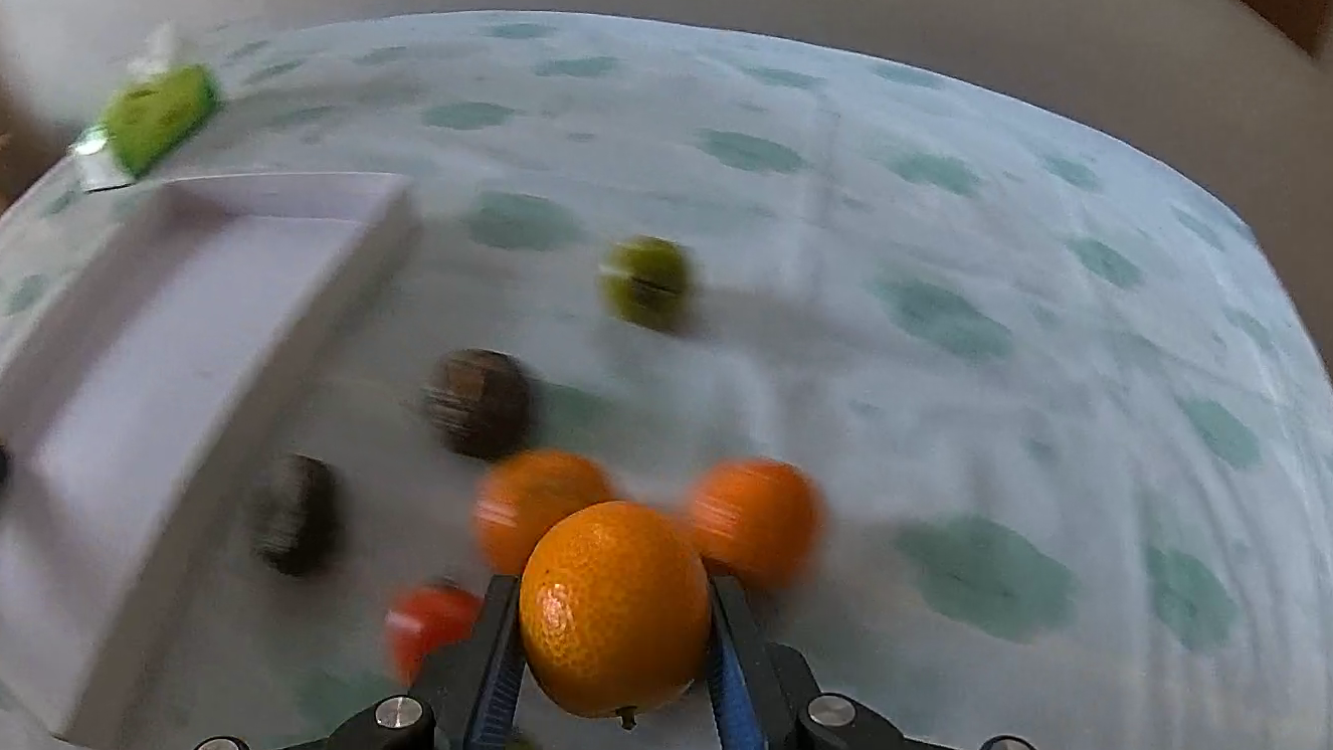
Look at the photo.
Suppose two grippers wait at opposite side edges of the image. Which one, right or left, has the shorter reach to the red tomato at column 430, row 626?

left

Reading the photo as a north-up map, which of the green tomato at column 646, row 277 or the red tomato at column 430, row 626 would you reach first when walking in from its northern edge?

the green tomato

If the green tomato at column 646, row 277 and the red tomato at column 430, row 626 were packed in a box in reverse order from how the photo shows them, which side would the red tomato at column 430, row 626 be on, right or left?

right

